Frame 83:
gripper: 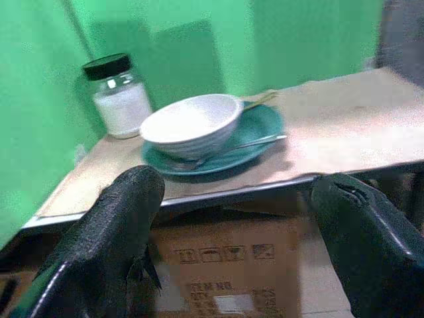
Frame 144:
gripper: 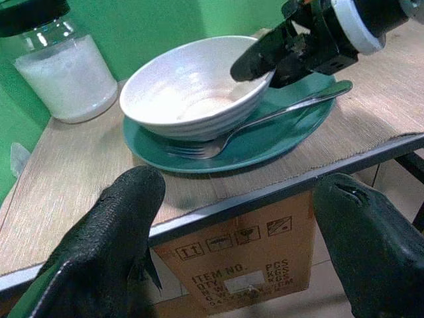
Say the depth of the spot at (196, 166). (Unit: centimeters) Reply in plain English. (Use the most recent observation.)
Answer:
The camera is separated from the spot at (196, 166) by 23.8 cm.
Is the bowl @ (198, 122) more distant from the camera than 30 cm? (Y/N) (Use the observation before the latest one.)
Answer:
Y.
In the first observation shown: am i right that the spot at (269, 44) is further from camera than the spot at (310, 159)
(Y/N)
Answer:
Y.
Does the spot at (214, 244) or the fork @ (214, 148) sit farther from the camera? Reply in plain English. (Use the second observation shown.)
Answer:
Of the spot at (214, 244) and the fork @ (214, 148), the one farther from the camera is the spot at (214, 244).
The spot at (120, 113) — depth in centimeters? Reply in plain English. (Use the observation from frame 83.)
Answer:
The spot at (120, 113) lies at roughly 54.0 cm from the camera.
